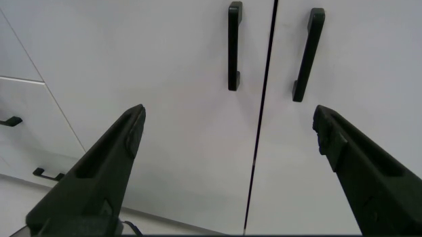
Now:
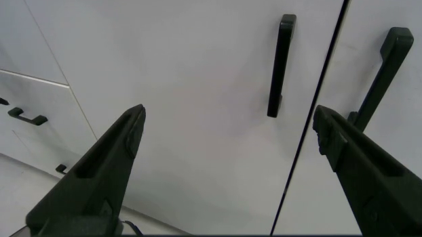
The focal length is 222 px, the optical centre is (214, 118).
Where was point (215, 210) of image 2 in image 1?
[195, 192]
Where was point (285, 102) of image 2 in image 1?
[243, 77]
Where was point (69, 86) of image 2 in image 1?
[44, 82]
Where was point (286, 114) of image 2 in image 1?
[245, 87]
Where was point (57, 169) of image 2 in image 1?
[34, 173]
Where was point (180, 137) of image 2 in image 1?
[156, 122]
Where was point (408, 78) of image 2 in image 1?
[331, 49]
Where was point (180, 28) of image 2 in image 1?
[146, 18]
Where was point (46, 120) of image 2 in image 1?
[21, 120]
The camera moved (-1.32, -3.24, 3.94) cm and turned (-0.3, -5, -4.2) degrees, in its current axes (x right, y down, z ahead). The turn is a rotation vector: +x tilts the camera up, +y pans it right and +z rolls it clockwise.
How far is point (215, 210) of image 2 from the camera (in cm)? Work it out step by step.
Match in image 1: (195, 192)
Lens distortion: small
With the camera's turn undone = (195, 192) rotated by (0.3, 5, 4.2) degrees = (209, 189)
Parallax in y = 189 - 210 = -21 px
Pixels from centre = 189 - 118 = 71 px
Depth = (focal length · move down - pixels from centre · move ahead) / parallax = (222 · (-3.24) - 71 · 3.94) / (-21) = (-719.28 - 279.74) / (-21) = -999.02 / (-21) = 47.6 cm
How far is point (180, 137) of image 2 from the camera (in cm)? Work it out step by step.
Match in image 1: (156, 122)
Lens distortion: small
With the camera's turn undone = (156, 122) rotated by (0.3, 5, 4.2) degrees = (176, 117)
Parallax in y = 117 - 137 = -20 px
Pixels from centre = 117 - 118 = -1 px
Depth = (focal length · move down - pixels from centre · move ahead) / parallax = (222 · (-3.24) - (-1) · 3.94) / (-20) = (-719.28 - (-3.94)) / (-20) = -715.34 / (-20) = 35.8 cm
